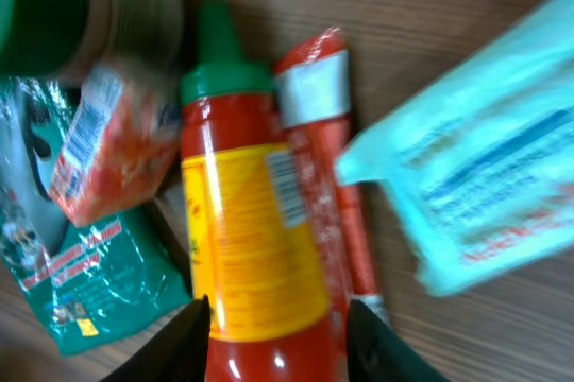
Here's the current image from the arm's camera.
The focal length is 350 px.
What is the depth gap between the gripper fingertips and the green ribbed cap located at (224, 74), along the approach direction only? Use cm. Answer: 6.8 centimetres
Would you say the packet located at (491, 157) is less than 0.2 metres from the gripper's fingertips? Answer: Yes
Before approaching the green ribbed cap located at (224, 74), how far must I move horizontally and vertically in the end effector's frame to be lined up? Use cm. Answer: Left: 2.1 centimetres and up: 5.6 centimetres
